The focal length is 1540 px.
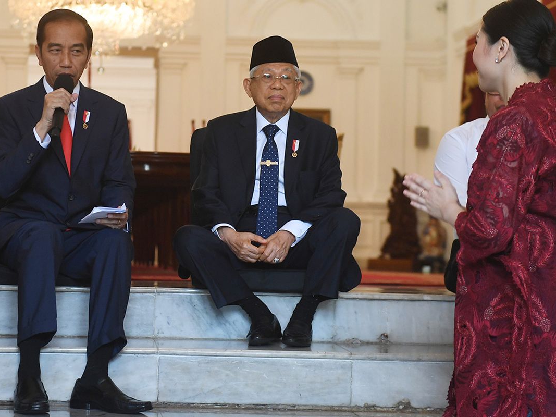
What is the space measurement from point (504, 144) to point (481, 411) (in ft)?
2.00

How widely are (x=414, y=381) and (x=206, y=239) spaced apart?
3.29 feet

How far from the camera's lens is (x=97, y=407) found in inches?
205

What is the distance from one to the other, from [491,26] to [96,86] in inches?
839

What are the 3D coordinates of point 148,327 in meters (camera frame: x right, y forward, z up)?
(-0.53, 6.28, -0.48)

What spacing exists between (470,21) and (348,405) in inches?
465

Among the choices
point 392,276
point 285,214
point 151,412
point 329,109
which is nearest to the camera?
point 151,412

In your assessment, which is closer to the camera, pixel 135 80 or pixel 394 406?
pixel 394 406

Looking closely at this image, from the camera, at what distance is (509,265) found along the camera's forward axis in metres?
3.44

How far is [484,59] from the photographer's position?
3722mm

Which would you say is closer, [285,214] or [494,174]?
[494,174]

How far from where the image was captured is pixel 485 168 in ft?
11.2

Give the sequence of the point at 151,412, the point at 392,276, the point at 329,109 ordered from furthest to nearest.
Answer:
the point at 329,109, the point at 392,276, the point at 151,412

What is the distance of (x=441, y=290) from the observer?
26.6 feet

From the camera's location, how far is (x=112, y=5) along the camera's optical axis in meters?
13.8

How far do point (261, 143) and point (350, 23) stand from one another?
11576 millimetres

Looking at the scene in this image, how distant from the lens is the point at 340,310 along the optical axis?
6.42 meters

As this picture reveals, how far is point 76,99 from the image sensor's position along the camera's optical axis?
6172 mm

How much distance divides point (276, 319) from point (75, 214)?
0.90 m

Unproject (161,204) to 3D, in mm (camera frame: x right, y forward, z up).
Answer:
(-810, 10770, 27)

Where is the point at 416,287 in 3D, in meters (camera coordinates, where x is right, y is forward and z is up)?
(0.78, 8.64, -0.45)

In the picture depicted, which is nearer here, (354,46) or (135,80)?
(354,46)

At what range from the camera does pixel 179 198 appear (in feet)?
34.6
